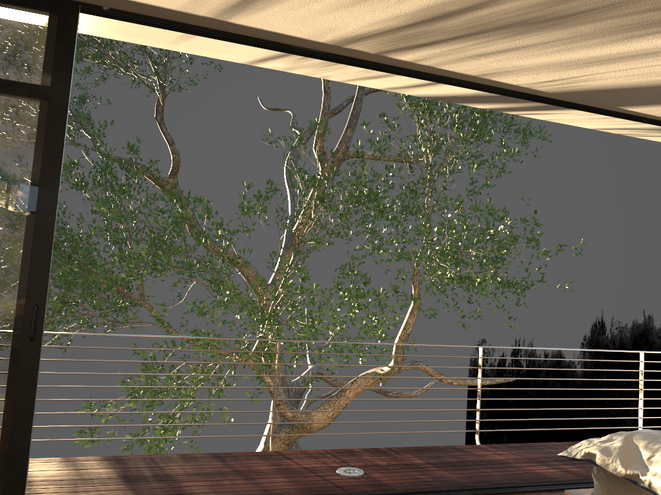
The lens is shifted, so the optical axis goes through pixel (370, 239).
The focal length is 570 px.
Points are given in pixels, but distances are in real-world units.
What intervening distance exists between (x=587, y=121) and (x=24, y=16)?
3747 millimetres

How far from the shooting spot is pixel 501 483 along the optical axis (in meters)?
3.58

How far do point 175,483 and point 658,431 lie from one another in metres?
2.56

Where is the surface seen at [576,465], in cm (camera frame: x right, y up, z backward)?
(148, -163, -410)

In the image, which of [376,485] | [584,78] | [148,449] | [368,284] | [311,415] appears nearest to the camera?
[584,78]

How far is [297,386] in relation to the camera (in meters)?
12.3

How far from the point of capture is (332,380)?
44.3 ft

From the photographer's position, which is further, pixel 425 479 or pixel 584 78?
pixel 425 479

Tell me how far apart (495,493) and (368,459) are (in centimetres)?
91

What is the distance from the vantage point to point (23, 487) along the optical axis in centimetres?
261

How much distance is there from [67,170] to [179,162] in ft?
7.70

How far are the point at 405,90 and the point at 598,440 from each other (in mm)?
2594

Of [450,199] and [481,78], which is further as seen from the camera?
[450,199]

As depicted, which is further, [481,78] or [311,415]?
[311,415]

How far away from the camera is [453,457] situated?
4.10 m

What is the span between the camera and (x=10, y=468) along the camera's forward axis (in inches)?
102

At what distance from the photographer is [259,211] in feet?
24.4

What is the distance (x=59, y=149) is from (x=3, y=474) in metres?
1.52

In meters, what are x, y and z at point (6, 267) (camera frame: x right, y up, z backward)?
(-1.69, -0.13, -2.65)

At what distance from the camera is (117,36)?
3.49 metres

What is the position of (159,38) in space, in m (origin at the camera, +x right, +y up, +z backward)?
(-1.25, 1.20, -3.40)

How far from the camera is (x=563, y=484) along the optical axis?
3.64 meters

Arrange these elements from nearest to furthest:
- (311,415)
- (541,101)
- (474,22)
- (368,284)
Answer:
1. (474,22)
2. (541,101)
3. (368,284)
4. (311,415)
